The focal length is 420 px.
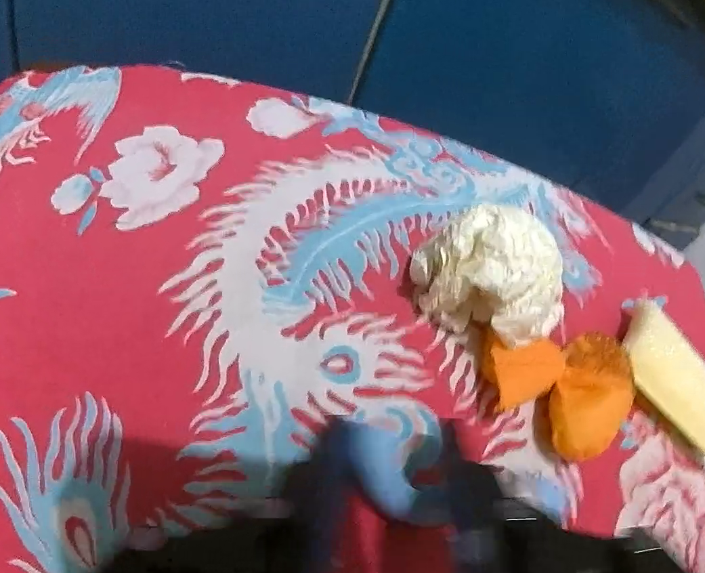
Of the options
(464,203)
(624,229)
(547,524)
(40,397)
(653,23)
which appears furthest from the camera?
(653,23)

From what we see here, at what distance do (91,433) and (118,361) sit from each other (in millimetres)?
27

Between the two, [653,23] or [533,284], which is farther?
[653,23]

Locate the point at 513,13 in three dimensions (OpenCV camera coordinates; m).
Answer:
(0.174, -0.322, 0.383)

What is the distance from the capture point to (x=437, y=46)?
16.33 inches

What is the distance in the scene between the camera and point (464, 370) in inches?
6.04

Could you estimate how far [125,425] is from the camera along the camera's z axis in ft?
0.371

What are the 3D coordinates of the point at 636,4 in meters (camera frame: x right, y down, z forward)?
(0.357, -0.391, 0.364)

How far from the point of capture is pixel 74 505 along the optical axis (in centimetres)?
9.3

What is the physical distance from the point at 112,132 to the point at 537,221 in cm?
21.4

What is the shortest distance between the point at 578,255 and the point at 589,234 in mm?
31

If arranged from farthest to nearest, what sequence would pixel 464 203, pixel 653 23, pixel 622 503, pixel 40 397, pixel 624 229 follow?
pixel 653 23 > pixel 624 229 > pixel 464 203 > pixel 622 503 > pixel 40 397

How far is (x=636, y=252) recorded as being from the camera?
0.792ft

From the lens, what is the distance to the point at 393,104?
47.7 cm

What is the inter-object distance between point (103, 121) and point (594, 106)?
0.635m

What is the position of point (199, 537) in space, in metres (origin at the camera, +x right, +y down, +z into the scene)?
(-0.032, 0.049, 0.069)

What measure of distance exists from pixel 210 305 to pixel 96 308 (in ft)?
0.147

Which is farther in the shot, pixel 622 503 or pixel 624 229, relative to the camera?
pixel 624 229

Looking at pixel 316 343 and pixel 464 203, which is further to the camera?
pixel 464 203

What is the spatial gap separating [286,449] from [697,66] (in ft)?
2.647

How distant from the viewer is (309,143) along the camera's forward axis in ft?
0.699

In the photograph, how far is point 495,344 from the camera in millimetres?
147

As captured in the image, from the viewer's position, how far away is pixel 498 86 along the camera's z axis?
47.7cm
